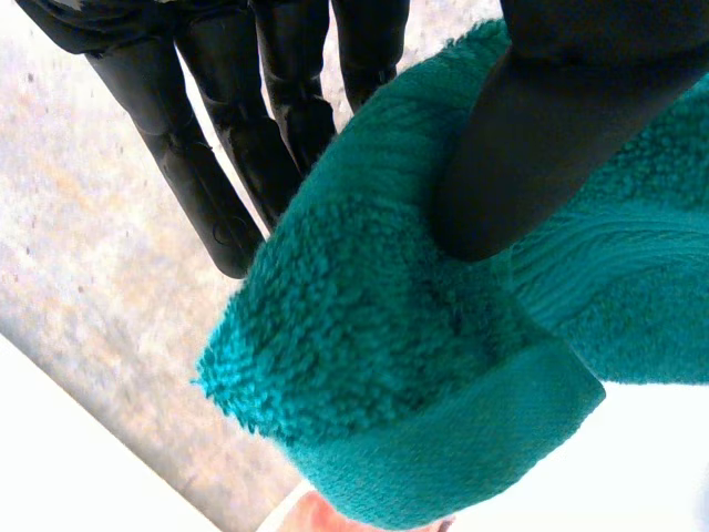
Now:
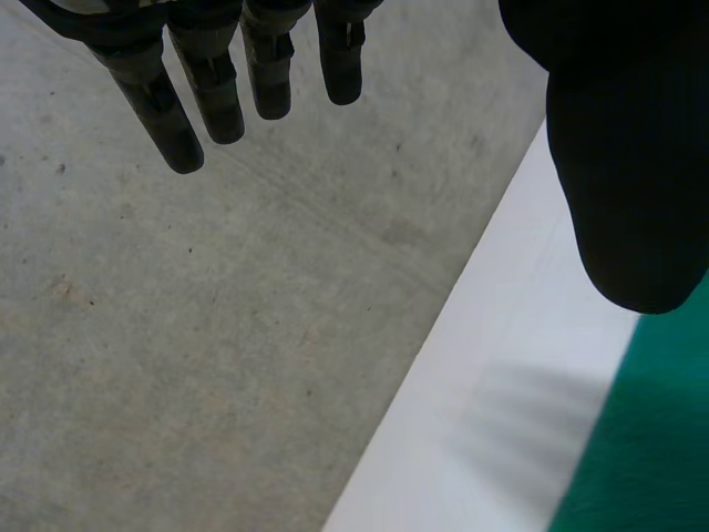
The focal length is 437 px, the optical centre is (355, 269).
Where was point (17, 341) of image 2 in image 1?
[167, 259]
